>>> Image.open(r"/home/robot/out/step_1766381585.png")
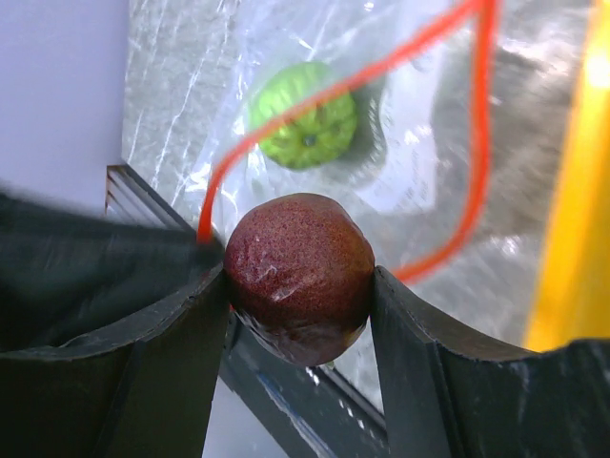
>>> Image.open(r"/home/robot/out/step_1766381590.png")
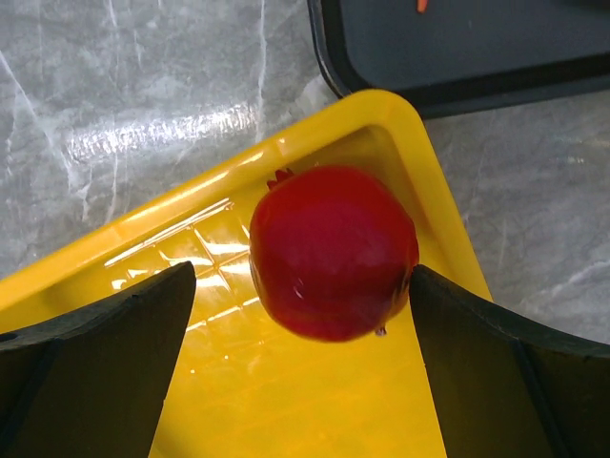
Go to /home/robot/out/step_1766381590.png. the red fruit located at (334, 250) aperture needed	0.068 meters
